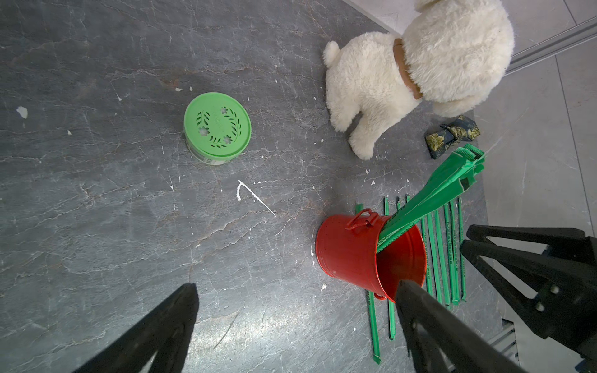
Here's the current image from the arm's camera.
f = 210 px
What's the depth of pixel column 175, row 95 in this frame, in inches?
9.8 inches
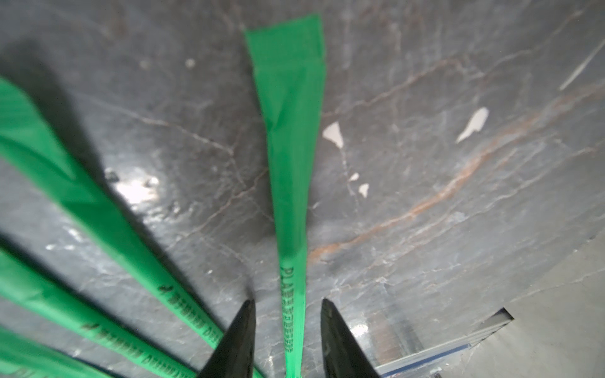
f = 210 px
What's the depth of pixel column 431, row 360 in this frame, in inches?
13.2 inches
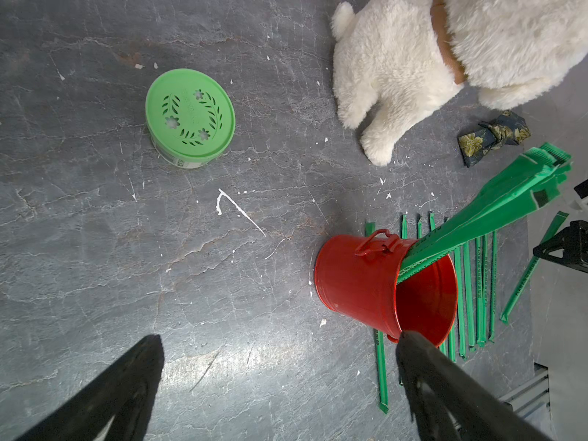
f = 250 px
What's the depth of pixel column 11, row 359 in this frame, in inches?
6.7 inches
